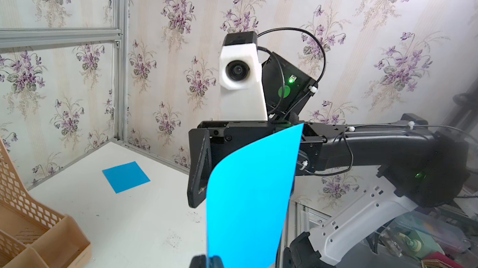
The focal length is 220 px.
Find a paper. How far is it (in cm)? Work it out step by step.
Pixel: (126, 176)
Edges: (108, 182), (141, 170)
Size in pixels = √((141 - 108)² + (182 - 170)²) = 35 px
Actual size ≈ 11.5 cm
Depth = focal length · actual size / size in pixels = 220 · 11.5 / 35 = 72.3 cm
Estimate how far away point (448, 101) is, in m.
0.57
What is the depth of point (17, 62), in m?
0.54
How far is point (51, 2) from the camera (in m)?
0.57
